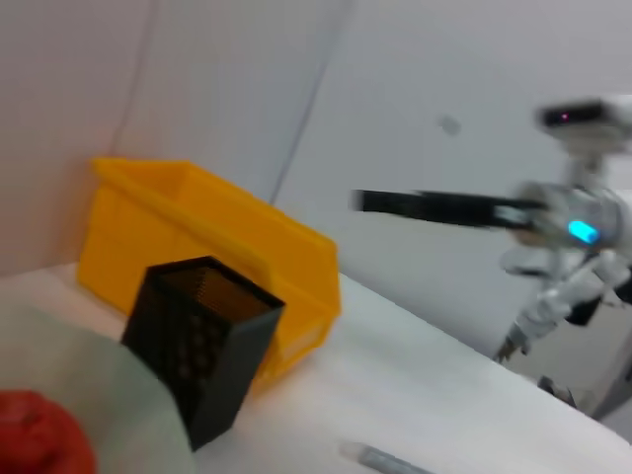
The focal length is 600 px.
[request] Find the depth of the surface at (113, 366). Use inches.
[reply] 14.7
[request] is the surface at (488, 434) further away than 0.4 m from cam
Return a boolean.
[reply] True
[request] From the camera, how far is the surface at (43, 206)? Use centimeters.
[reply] 51.1
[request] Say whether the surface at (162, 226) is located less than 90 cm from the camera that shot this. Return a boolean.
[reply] True
